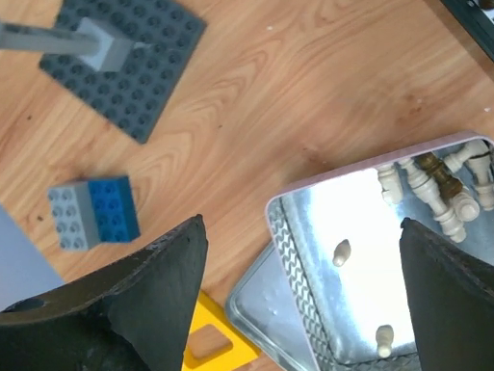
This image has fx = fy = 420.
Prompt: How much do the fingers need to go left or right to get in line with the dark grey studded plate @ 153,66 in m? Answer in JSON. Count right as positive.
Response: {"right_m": -0.133}

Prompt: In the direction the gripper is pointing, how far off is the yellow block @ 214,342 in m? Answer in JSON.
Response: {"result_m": 0.057}

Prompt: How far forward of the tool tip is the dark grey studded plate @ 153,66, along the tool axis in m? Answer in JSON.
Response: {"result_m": 0.222}

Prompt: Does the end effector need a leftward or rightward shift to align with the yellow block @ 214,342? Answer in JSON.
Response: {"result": "left"}

